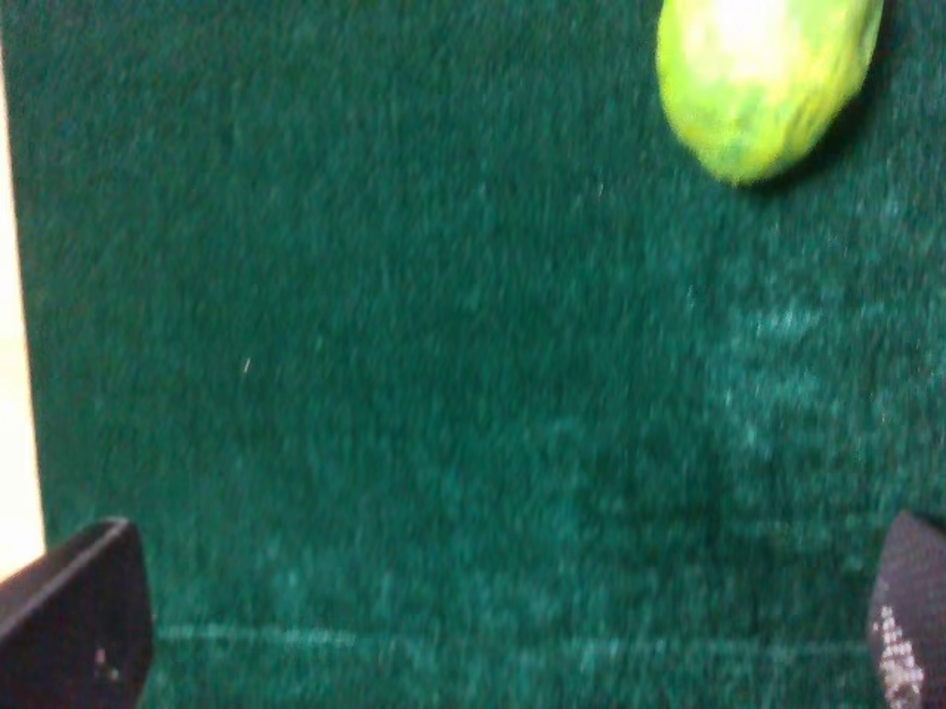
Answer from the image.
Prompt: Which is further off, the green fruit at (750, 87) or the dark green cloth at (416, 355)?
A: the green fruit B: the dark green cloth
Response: B: the dark green cloth

